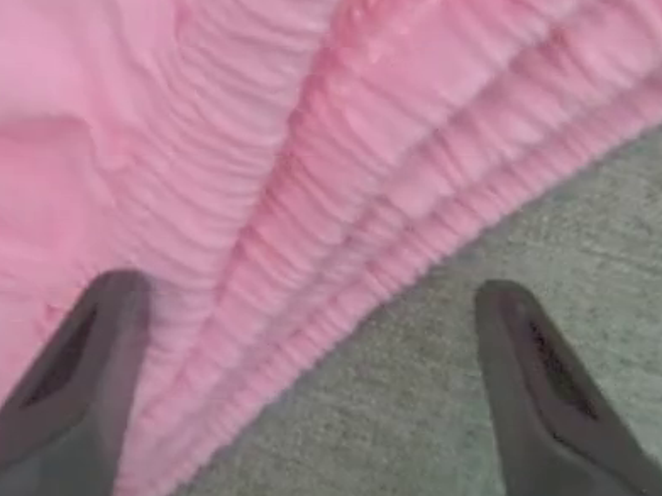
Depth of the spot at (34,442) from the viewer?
7.5 centimetres.
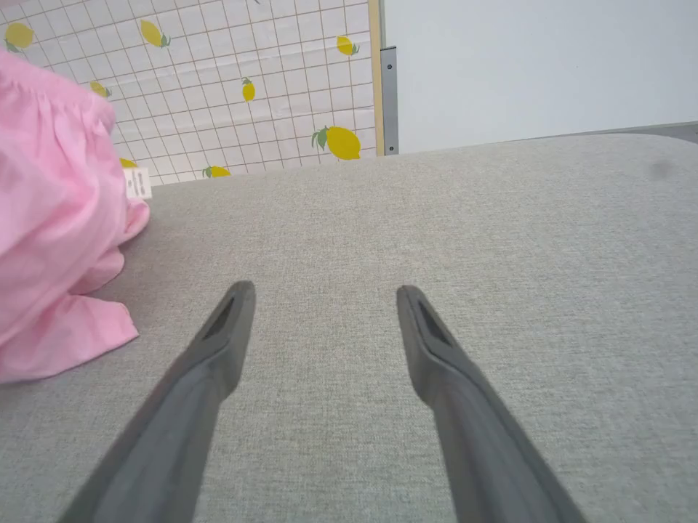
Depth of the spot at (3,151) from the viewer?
14.8 centimetres.
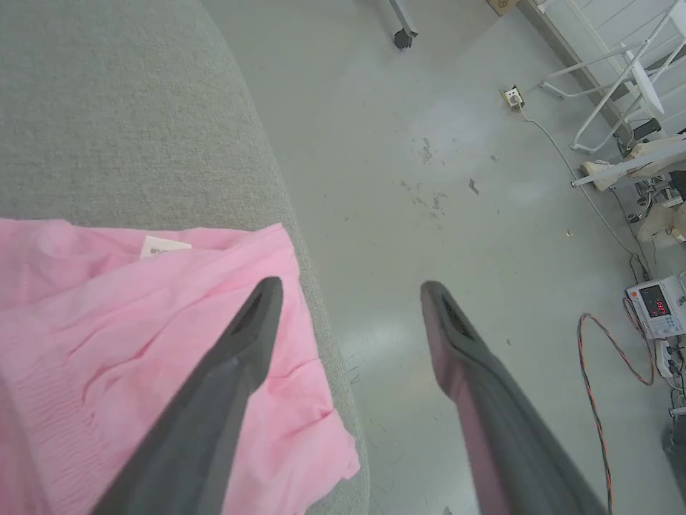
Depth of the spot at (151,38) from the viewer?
24.2 centimetres.
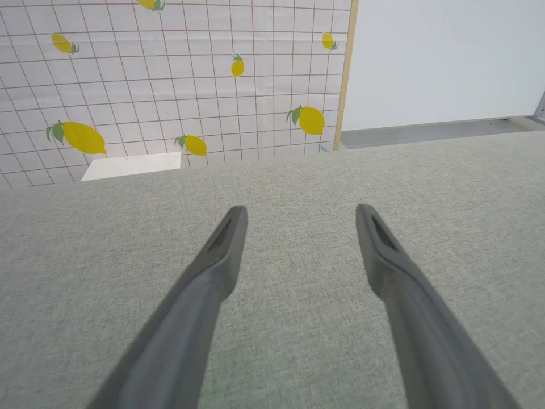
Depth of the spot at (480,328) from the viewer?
13.1 centimetres.
